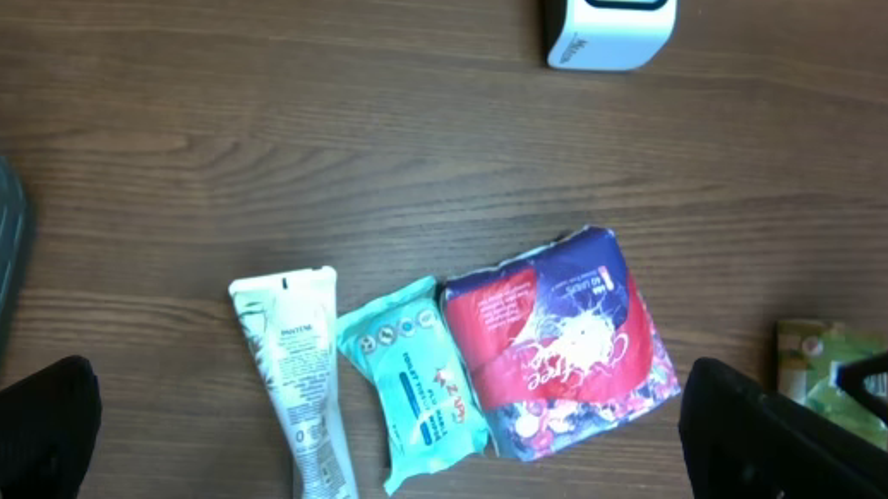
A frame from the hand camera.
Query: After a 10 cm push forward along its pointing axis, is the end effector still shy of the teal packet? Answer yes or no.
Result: Yes
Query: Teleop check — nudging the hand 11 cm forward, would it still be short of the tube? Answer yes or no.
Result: Yes
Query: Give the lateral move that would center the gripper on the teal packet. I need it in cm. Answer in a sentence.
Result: Seen from the wrist camera, the teal packet is offset from the fingertips by 1.1 cm to the right.
